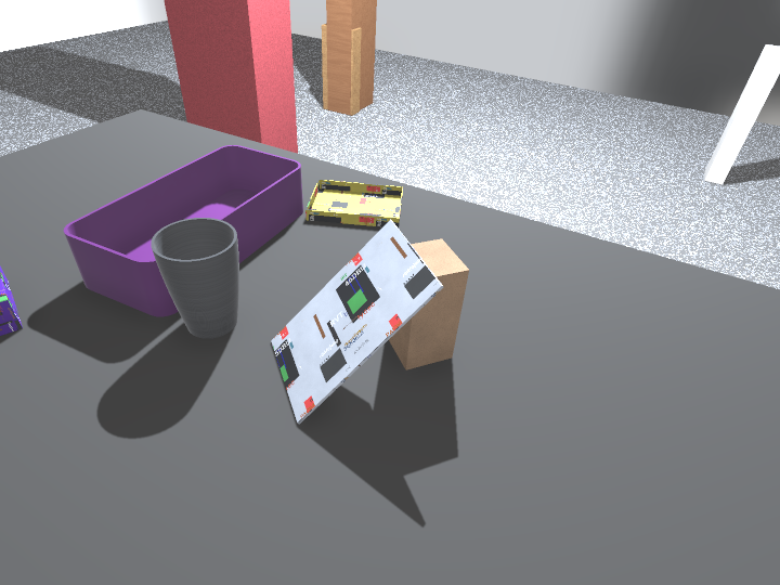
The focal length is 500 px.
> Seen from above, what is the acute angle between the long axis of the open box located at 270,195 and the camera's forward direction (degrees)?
about 22°
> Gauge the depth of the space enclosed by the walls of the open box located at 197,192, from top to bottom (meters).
about 0.088 m
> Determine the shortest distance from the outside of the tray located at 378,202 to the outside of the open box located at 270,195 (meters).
about 0.011 m
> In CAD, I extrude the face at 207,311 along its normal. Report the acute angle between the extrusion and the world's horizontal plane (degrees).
about 8°
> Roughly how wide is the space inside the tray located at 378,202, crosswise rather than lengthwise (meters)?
about 0.122 m
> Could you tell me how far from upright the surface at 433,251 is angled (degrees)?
about 90°
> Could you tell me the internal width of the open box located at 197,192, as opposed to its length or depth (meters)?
about 0.161 m
